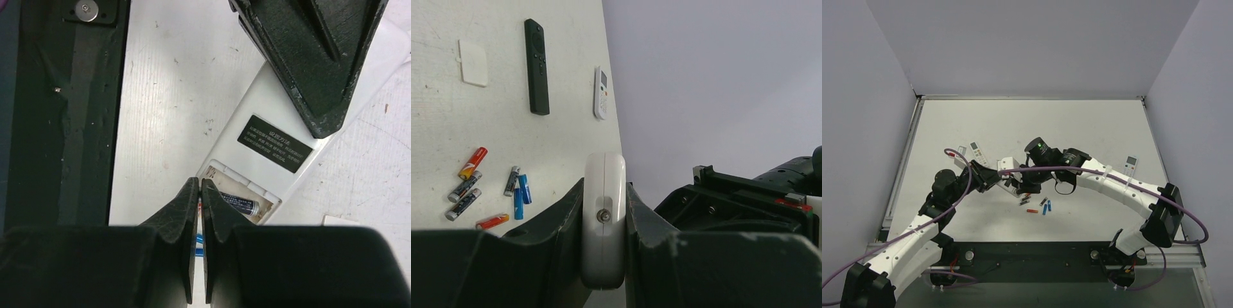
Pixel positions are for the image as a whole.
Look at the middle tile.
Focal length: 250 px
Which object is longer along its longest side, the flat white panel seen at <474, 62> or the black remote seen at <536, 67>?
the black remote
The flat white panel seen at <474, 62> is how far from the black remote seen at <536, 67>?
4.6 inches
